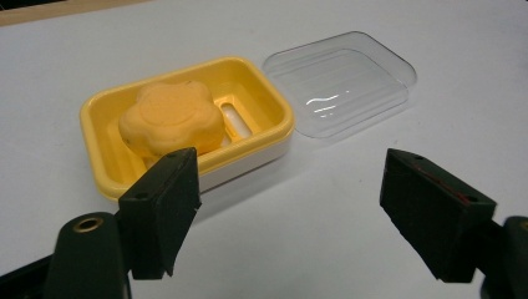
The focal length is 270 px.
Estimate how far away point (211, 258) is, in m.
0.159
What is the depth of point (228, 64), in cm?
22.0
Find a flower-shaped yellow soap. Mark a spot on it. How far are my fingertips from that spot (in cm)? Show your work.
Where the fingertips would meet: at (287, 167), depth ≈ 11.4 cm
Flower-shaped yellow soap: at (173, 121), depth ≈ 16.1 cm
Ahead = object depth - fingertip depth = 16.1 - 11.4 = 4.7 cm
Right of the fingertips ≈ -6.4 cm
Down from the fingertips ≈ -2.4 cm
Distance = √(ahead² + right² + down²) = √(4.7² + (-6.4)² + (-2.4)²) = 8.3 cm
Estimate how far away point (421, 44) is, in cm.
31.8
